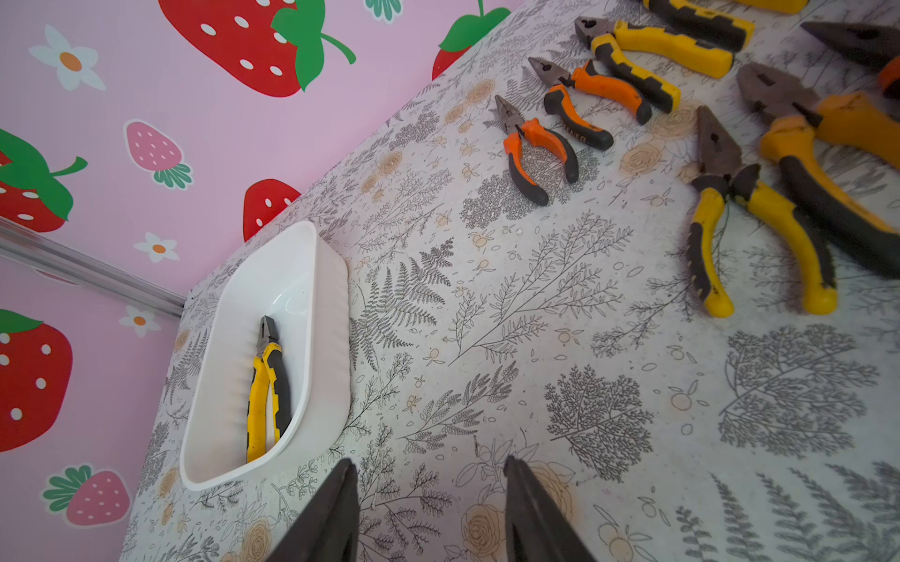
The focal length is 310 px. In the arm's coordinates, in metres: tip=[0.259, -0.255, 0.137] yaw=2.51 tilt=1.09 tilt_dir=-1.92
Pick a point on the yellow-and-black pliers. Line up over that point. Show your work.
Yellow-and-black pliers: pixel (726, 180)
Where the gripper would land: (539, 483)
Gap right in the image ≈ 0.148 m
Gap up in the image ≈ 0.154 m
Image right, in the arm's axes = (cos(yaw), sin(yaw)) = (cos(2.51), sin(2.51)) = (-0.807, 0.590)
Image up, in the arm's axes = (-sin(yaw), cos(yaw)) = (-0.590, -0.807)
Move = gap right · image right + gap up · image up = 0.148 · (-0.807, 0.590) + 0.154 · (-0.590, -0.807) = (-0.210, -0.037) m
New position = tip + move = (0.259, -0.255) + (-0.210, -0.037) = (0.049, -0.292) m
Length of the move = √((-0.210)² + (-0.037)²) = 0.213 m
Lined up already (within 0.02 m)? 0.213 ≥ 0.02, so no
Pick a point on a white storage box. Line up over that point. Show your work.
White storage box: pixel (288, 284)
Where the gripper would land: (539, 483)
Gap right in the image ≈ -0.287 m
Gap up in the image ≈ 0.216 m
Image right, in the arm's axes = (cos(yaw), sin(yaw)) = (cos(2.51), sin(2.51)) = (-0.807, 0.590)
Image up, in the arm's axes = (-sin(yaw), cos(yaw)) = (-0.590, -0.807)
Move = gap right · image right + gap up · image up = -0.287 · (-0.807, 0.590) + 0.216 · (-0.590, -0.807) = (0.104, -0.344) m
New position = tip + move = (0.259, -0.255) + (0.104, -0.344) = (0.363, -0.599) m
Length of the move = √(0.104² + (-0.344)²) = 0.359 m
Lined up already (within 0.02 m)? 0.359 ≥ 0.02, so no
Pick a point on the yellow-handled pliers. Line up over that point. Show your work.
Yellow-handled pliers: pixel (270, 375)
Where the gripper would land: (539, 483)
Gap right in the image ≈ -0.265 m
Gap up in the image ≈ 0.098 m
Image right, in the arm's axes = (cos(yaw), sin(yaw)) = (cos(2.51), sin(2.51)) = (-0.807, 0.590)
Image up, in the arm's axes = (-sin(yaw), cos(yaw)) = (-0.590, -0.807)
Move = gap right · image right + gap up · image up = -0.265 · (-0.807, 0.590) + 0.098 · (-0.590, -0.807) = (0.156, -0.235) m
New position = tip + move = (0.259, -0.255) + (0.156, -0.235) = (0.415, -0.490) m
Length of the move = √(0.156² + (-0.235)²) = 0.282 m
Lined up already (within 0.02 m)? 0.282 ≥ 0.02, so no
